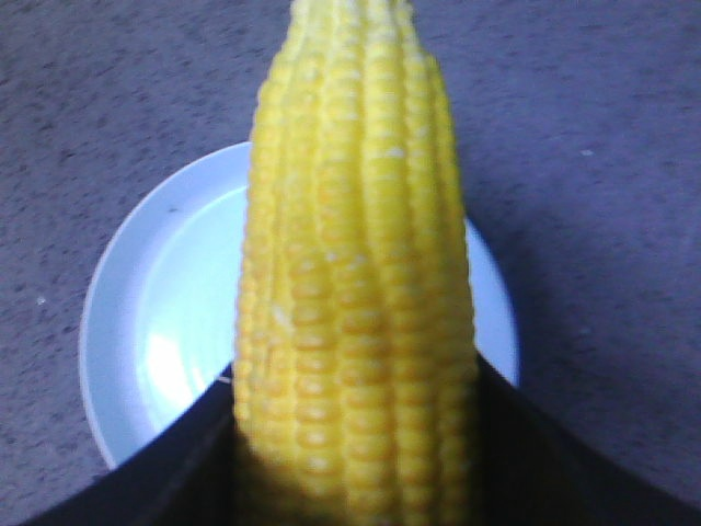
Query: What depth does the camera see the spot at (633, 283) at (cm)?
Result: 24.1 centimetres.
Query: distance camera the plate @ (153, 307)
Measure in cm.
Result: 25.2 centimetres.
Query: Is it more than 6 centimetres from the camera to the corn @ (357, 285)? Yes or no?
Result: Yes.
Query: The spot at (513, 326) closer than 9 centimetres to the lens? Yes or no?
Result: No.
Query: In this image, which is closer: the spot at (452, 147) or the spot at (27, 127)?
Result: The spot at (452, 147).
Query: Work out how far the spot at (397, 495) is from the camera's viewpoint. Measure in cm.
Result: 7.6 centimetres.
